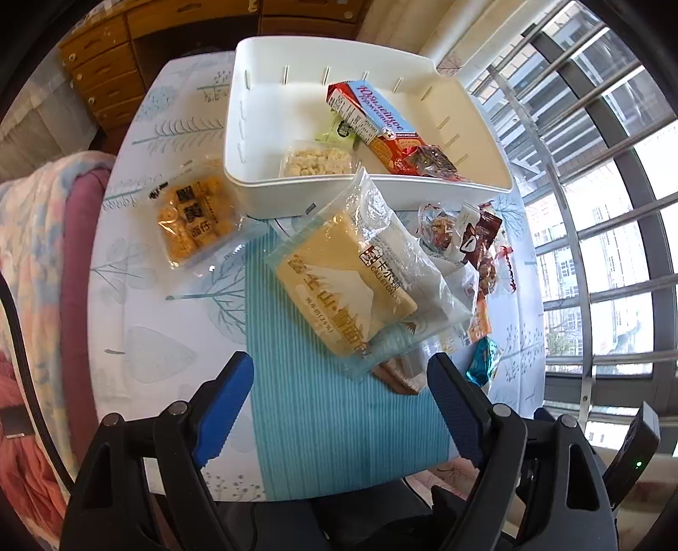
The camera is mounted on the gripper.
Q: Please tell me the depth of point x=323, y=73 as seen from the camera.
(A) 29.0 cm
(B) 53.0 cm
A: (A) 29.0 cm
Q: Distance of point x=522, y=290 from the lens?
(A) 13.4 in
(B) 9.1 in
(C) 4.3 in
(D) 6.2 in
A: (A) 13.4 in
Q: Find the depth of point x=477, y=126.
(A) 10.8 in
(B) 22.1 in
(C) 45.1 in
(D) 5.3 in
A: (A) 10.8 in
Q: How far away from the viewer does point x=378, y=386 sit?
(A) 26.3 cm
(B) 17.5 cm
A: (A) 26.3 cm
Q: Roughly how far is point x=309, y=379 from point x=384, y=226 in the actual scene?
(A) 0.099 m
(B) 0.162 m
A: (B) 0.162 m
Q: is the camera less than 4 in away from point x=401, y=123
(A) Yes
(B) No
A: (B) No
